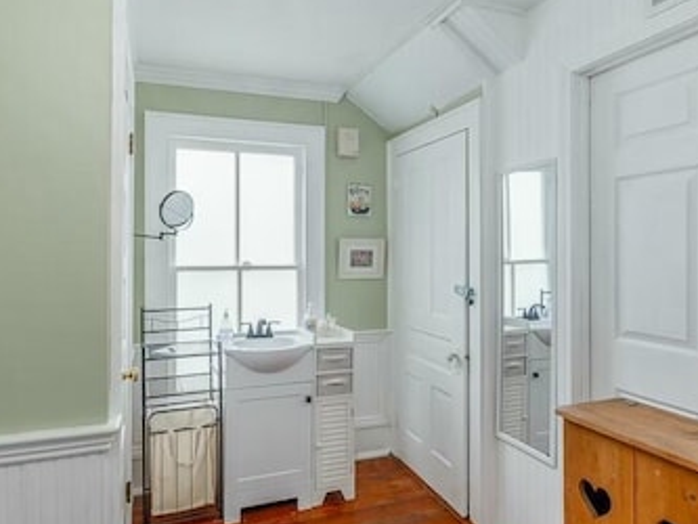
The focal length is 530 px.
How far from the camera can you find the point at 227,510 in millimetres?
2714

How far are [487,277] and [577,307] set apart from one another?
52 cm

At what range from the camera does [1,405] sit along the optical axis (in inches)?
58.0

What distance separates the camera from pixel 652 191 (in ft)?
6.37

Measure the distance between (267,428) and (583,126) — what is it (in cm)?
208

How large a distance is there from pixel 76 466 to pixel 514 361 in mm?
1873

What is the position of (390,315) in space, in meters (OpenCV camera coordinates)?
(0.28, 0.36, 3.65)

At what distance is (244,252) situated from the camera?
327 cm

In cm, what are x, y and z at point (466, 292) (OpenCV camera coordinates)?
(60, 15, 276)

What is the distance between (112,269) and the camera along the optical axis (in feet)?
5.38

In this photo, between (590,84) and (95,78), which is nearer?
(95,78)

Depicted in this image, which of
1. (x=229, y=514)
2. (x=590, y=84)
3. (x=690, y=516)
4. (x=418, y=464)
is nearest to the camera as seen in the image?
(x=690, y=516)

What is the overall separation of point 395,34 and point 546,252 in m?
1.30

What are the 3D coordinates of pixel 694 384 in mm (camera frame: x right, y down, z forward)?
(1119, 397, 1787)

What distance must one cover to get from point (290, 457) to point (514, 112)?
210 centimetres

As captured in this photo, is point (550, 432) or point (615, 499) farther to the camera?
point (550, 432)

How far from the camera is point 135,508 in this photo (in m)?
2.81

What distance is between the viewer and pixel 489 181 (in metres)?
2.62

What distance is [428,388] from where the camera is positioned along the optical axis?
10.5 feet

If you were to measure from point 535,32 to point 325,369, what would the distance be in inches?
77.9

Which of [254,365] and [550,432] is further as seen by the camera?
[254,365]

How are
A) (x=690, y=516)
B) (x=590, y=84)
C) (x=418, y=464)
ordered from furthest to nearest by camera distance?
(x=418, y=464) → (x=590, y=84) → (x=690, y=516)

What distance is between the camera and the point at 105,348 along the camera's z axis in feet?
5.30
